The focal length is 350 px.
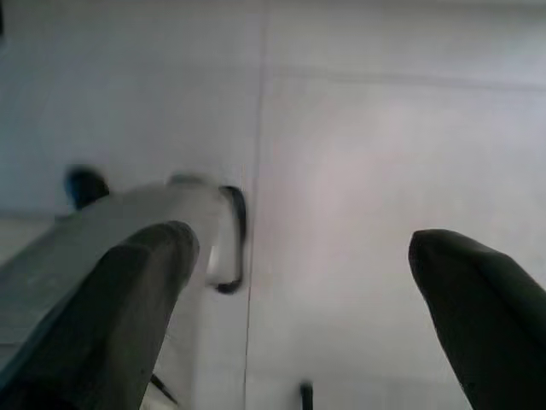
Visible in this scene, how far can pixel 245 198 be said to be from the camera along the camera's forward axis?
0.64m

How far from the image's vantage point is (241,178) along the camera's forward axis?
2.087ft

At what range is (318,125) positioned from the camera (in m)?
0.62

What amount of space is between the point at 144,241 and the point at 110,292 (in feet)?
0.06

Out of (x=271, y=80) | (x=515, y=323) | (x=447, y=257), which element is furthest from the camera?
(x=271, y=80)

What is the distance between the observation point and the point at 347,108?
2.044 ft

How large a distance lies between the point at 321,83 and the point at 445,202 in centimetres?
31.3

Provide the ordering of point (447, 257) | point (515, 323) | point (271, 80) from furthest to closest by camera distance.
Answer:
point (271, 80)
point (447, 257)
point (515, 323)

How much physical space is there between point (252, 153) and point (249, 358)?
408 millimetres

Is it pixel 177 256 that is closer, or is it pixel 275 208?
pixel 177 256

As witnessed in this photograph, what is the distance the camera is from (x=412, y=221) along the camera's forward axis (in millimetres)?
647

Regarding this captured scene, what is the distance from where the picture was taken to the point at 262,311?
2.217 feet

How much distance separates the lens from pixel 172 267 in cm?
8.9

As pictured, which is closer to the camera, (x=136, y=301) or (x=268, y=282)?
(x=136, y=301)

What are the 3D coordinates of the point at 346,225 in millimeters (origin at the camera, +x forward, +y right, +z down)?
(647, 137, 47)

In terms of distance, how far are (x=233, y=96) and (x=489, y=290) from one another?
0.60 metres

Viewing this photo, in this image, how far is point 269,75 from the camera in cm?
61.6

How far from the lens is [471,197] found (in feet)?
2.05

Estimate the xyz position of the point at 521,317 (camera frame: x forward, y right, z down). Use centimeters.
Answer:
(6.1, 4.4, 2.1)

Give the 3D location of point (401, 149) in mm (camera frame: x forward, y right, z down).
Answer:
(629, 234, -95)

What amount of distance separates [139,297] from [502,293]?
7.0 centimetres

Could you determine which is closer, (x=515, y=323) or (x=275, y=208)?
(x=515, y=323)
